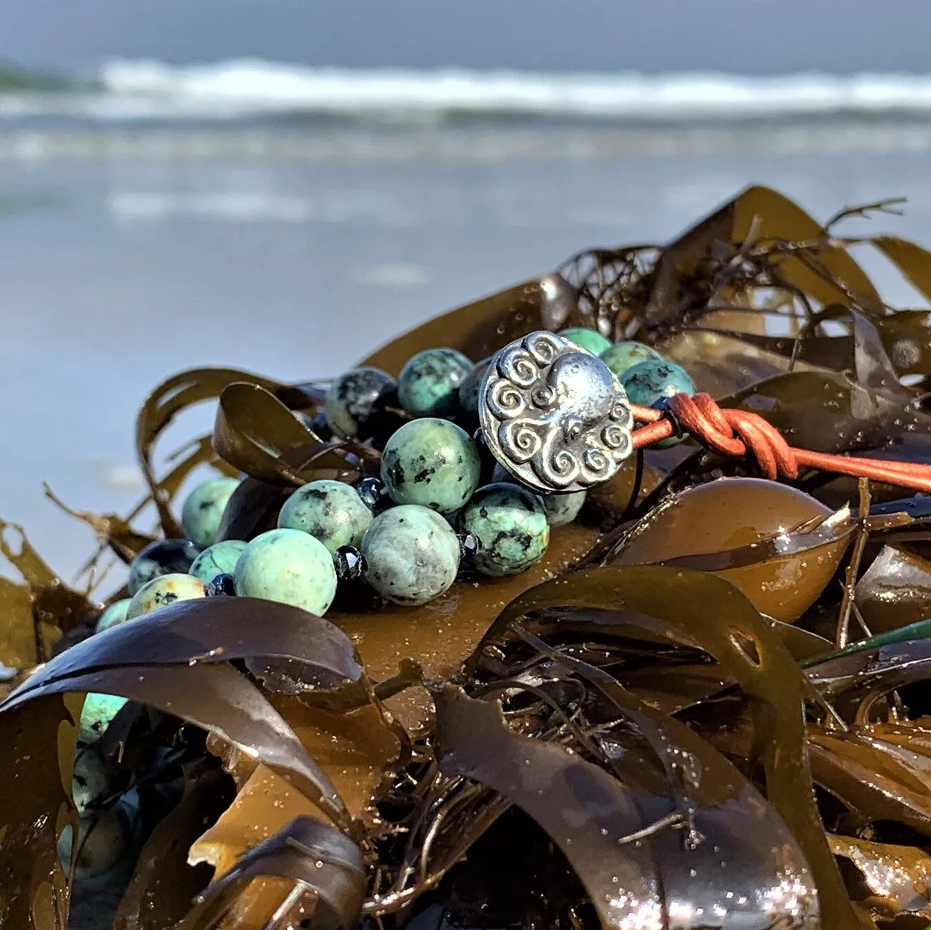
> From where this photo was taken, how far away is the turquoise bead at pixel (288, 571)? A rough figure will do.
15 cm, roughly.
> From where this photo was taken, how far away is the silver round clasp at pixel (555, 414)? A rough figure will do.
15 cm, roughly.
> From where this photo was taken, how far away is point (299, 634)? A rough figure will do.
13 cm, roughly.
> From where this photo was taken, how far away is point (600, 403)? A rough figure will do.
16 cm, roughly.
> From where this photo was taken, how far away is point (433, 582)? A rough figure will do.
15 cm, roughly.
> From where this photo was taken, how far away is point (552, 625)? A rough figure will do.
15 cm, roughly.
